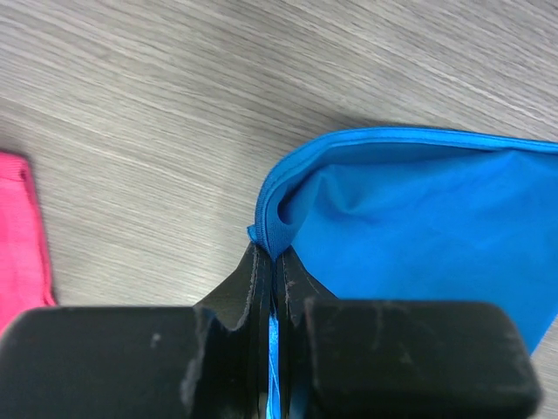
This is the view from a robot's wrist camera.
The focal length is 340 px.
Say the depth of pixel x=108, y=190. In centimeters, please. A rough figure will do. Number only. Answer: 20
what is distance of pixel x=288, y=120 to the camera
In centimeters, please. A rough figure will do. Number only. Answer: 18
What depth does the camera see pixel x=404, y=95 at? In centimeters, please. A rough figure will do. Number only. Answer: 17
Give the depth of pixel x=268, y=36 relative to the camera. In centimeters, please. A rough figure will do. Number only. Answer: 16
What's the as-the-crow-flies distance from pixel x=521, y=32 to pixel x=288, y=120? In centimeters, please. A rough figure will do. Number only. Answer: 12
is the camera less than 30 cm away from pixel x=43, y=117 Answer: Yep
